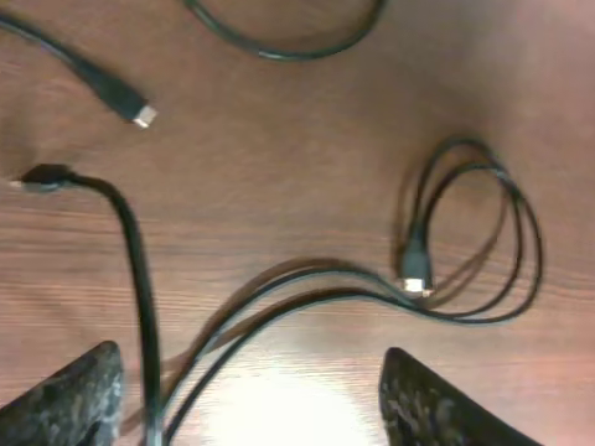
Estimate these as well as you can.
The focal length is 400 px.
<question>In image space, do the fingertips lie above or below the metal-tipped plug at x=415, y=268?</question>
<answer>The fingertips appear below the metal-tipped plug at x=415, y=268 in the picture.</answer>
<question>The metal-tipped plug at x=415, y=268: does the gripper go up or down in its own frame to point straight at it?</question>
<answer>You'd move down.</answer>
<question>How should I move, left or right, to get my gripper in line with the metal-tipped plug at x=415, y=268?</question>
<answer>Right for the metal-tipped plug at x=415, y=268.</answer>
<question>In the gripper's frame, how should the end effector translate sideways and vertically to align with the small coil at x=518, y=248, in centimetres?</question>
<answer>The gripper should go 24.7 centimetres to the right and 11.7 centimetres down.</answer>
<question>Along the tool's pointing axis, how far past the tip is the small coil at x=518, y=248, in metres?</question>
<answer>The small coil at x=518, y=248: 0.262 metres.</answer>
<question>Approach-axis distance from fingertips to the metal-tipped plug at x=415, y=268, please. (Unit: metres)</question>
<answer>About 0.191 metres.</answer>
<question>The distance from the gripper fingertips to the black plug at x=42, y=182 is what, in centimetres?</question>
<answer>15.9 centimetres.</answer>
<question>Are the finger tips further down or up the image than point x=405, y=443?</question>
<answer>In the image, the finger tips appear further up.</answer>
